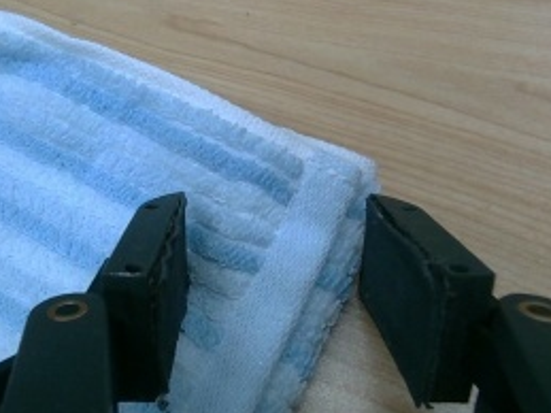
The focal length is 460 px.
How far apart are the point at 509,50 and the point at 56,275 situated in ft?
0.469

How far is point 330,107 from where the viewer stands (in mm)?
139

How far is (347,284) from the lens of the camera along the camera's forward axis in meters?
0.104

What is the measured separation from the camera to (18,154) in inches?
4.40

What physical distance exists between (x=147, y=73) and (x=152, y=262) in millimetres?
61

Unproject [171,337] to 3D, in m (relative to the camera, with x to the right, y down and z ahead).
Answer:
(-0.018, 0.022, 0.077)

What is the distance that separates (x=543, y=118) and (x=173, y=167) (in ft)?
0.335

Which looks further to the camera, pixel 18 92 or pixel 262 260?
pixel 18 92

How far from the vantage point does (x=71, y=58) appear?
0.114 m

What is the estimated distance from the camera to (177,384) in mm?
86

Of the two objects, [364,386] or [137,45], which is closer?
[364,386]

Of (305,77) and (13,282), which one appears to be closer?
(13,282)

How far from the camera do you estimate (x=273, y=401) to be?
0.296 ft

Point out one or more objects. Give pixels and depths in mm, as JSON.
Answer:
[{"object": "towel", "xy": [1, 160], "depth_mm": 112}]

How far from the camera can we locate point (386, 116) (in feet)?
0.447

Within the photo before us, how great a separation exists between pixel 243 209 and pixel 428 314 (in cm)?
4.3

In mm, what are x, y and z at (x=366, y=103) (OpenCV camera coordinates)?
(27, -31, 139)

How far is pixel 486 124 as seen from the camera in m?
0.133
